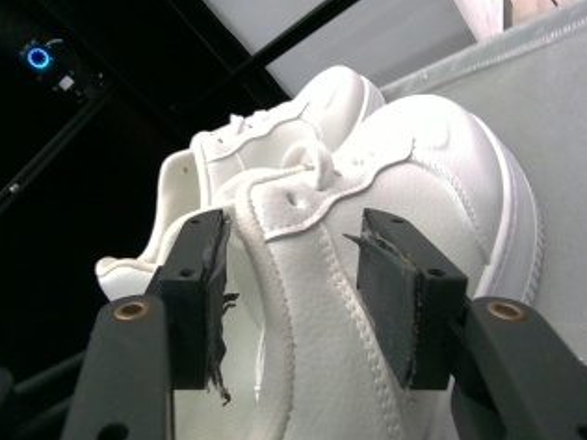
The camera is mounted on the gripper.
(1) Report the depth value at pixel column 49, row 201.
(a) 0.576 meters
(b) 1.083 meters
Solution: (b) 1.083 meters
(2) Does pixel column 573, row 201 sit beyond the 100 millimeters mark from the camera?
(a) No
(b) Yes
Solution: (b) Yes
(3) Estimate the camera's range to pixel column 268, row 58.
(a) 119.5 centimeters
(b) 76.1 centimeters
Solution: (a) 119.5 centimeters
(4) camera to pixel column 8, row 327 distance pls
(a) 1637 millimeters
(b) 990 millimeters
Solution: (b) 990 millimeters
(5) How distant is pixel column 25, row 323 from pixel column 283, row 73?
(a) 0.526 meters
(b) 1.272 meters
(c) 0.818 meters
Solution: (b) 1.272 meters
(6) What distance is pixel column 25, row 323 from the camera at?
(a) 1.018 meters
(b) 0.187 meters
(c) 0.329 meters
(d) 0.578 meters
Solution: (a) 1.018 meters
